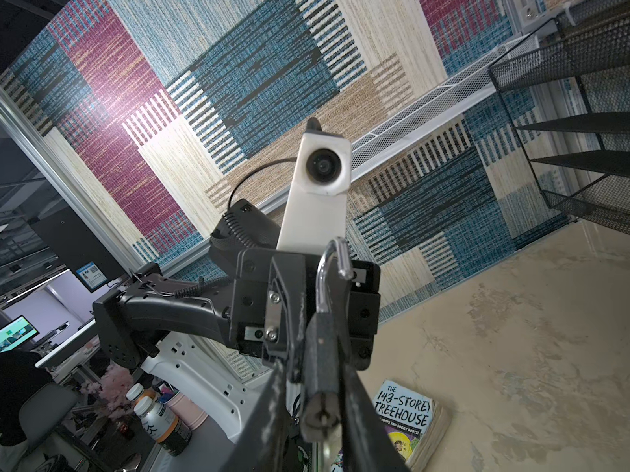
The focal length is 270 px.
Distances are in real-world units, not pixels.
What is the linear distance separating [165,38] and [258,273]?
0.625 meters

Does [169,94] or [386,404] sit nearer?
[386,404]

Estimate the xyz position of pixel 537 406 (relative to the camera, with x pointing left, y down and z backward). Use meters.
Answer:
(-0.308, 0.221, -0.371)

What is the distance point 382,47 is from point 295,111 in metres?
0.220

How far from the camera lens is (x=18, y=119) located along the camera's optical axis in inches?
23.59

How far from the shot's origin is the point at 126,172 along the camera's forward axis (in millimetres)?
643

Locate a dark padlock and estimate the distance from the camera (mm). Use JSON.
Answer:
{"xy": [322, 359], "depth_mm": 87}

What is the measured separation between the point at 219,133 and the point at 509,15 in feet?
2.114

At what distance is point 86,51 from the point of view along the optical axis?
1.852 feet

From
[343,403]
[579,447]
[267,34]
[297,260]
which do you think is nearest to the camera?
[343,403]

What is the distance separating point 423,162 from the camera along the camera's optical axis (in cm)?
62.8

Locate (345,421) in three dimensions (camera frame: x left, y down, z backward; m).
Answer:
(-0.008, 0.048, -0.075)

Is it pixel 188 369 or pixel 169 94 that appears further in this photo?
pixel 169 94

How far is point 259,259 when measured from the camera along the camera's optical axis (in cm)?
17.4

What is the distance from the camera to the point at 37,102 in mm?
598

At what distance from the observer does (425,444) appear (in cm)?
39.0

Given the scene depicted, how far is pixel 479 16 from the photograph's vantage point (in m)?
0.535

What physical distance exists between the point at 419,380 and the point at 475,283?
0.258m
